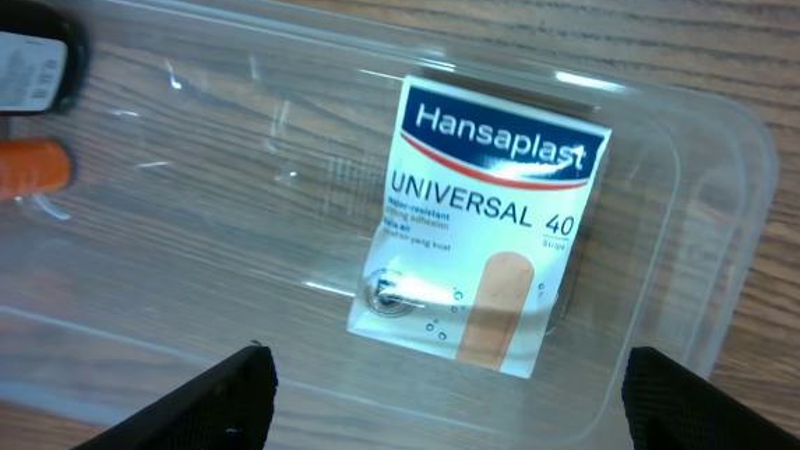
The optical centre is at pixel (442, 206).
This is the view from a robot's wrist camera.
Operator: What would the coordinates of the orange tube be in the camera's reference frame (x right, y forward, z up), in mm?
Robot: -199, 219, 23
